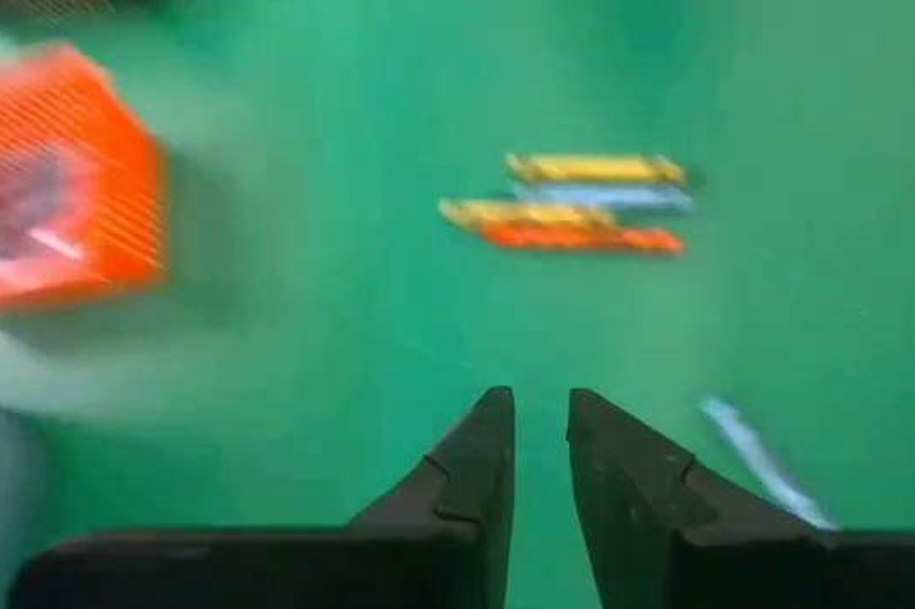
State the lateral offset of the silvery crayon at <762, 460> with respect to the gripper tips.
right: 0.104 meters
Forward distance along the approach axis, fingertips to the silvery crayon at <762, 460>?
~0.103 meters
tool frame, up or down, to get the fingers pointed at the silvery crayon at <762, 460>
down
